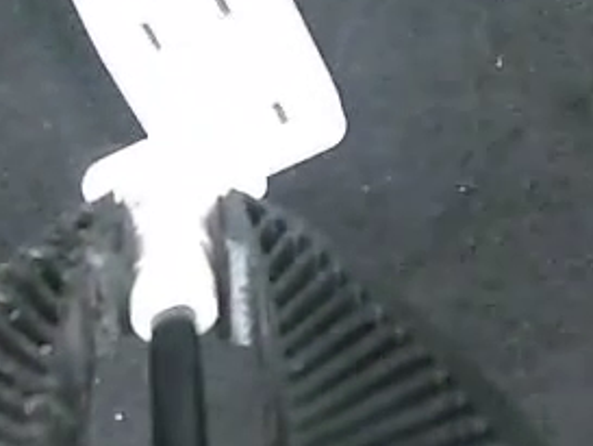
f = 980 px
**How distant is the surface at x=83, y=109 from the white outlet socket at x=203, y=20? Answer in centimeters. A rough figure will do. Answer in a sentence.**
A straight line from the white outlet socket at x=203, y=20 to the surface at x=83, y=109 would be 3 cm long.

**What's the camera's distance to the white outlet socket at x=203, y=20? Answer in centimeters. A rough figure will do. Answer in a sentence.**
The z-distance from the camera to the white outlet socket at x=203, y=20 is 15 cm.

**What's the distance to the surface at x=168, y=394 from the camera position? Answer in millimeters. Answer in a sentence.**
In this image, the depth of the surface at x=168, y=394 is roughly 116 mm.

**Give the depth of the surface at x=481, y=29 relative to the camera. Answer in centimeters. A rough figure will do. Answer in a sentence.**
The depth of the surface at x=481, y=29 is 17 cm.

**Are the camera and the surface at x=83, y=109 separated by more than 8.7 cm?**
yep

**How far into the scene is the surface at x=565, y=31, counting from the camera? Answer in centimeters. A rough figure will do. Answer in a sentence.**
The z-distance from the camera to the surface at x=565, y=31 is 17 cm.

